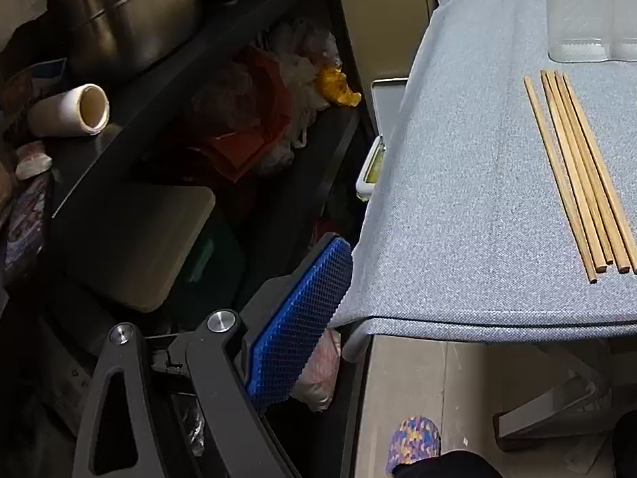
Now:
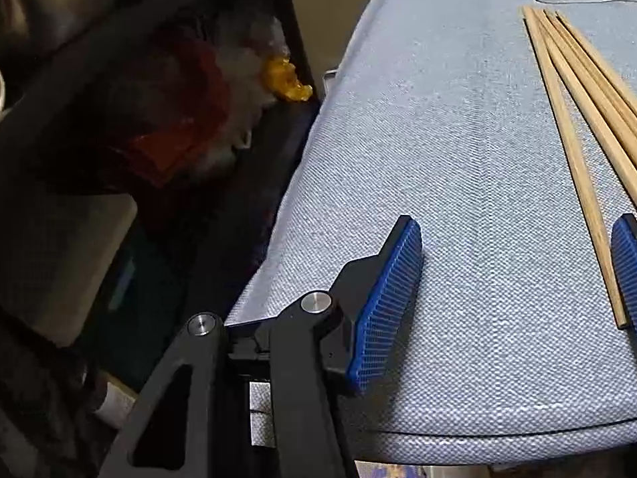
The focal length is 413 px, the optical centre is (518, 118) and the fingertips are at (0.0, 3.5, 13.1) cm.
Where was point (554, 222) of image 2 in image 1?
[535, 226]
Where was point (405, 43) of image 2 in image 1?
[454, 93]
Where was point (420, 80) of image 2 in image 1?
[464, 129]
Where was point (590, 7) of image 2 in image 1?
[590, 67]
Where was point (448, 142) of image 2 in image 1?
[480, 176]
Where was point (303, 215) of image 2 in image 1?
[396, 216]
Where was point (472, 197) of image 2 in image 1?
[491, 209]
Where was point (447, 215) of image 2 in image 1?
[477, 219]
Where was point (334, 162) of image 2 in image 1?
[412, 185]
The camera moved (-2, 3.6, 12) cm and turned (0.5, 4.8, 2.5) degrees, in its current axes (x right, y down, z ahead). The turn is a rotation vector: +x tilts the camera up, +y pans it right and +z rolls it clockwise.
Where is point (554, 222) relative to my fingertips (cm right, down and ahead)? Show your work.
Same point in image 1: (535, 226)
Lens distortion: small
Corrected for the turn = (535, 226) rotated by (-0.5, -4.8, -2.5) degrees = (505, 230)
Parallax in x = 505 - 554 = -49 px
Pixels from centre = 505 - 518 = -13 px
Depth = (focal length * move right - pixels from centre * move ahead) / parallax = (413 * (-2) - (-13) * 12) / (-49) = (-826 - (-156)) / (-49) = -670 / (-49) = 13.7 cm
Right of the camera = (x - centre x) * depth / focal length = (554 - 518) * 13.7 / 413 = 1.2 cm
Down from the camera = (y - centre y) * depth / focal length = (222 - 118) * 13.7 / 413 = 3.4 cm
From the fingertips = (right, down, depth) - fingertips = (1.2, 3.4, 13.7) - (0.0, 3.5, 13.1) = (1.2, -0.1, 0.6) cm
Would closing now pinch that exact spot? maybe
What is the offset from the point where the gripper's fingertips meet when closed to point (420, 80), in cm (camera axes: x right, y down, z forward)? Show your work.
Same point in image 1: (464, 129)
Lens distortion: small
Corrected for the turn = (464, 129) rotated by (-0.5, -4.8, -2.5) degrees = (429, 136)
Parallax in y = 136 - 80 = 56 px
Pixels from centre = 136 - 118 = 18 px
Depth = (focal length * move down - pixels from centre * move ahead) / parallax = (413 * 3.6 - 18 * 12) / 56 = (1486.8 - 216) / 56 = 1270.8 / 56 = 22.7 cm
Right of the camera ≈ -5.5 cm
Down from the camera ≈ -2.2 cm
From the fingertips = (right, down, depth) - fingertips = (-5.5, -2.2, 22.7) - (0.0, 3.5, 13.1) = (-5.5, -5.7, 9.6) cm
Would closing now pinch that exact spot? no
